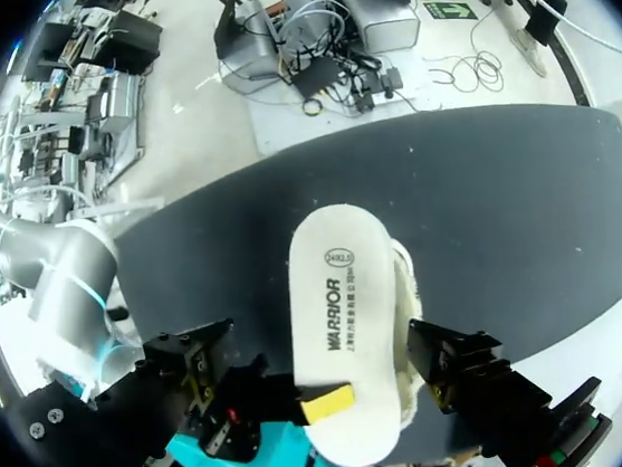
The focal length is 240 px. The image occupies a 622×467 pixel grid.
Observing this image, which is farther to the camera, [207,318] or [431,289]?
[207,318]

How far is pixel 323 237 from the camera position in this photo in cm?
14.2

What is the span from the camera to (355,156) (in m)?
0.25

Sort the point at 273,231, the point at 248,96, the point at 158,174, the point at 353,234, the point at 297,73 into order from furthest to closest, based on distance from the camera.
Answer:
the point at 158,174
the point at 248,96
the point at 297,73
the point at 273,231
the point at 353,234

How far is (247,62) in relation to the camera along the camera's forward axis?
687 millimetres

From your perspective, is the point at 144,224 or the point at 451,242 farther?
the point at 144,224

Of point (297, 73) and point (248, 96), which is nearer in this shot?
point (297, 73)

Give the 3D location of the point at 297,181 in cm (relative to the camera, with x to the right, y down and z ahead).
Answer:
(-1.6, -6.1, 27.4)

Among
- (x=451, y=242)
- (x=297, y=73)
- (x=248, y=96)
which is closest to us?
(x=451, y=242)

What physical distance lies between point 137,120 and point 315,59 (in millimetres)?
1378

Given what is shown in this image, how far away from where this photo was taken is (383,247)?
0.13 metres

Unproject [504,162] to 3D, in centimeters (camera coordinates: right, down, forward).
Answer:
(22.5, -8.6, 19.8)

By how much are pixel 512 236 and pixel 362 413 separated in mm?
256

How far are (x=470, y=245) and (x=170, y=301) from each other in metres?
0.50

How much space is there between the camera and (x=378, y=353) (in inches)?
5.48

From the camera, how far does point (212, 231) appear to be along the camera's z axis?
32.3 cm

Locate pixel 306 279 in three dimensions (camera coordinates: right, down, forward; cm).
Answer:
(-0.3, 2.9, 14.7)

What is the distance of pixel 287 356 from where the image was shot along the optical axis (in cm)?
32.6

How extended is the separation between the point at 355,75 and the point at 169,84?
1.25 meters

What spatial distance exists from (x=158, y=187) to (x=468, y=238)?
160.6cm

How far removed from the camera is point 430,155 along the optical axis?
8.90 inches

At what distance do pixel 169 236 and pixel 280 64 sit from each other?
789mm

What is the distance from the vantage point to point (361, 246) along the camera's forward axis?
0.14 meters
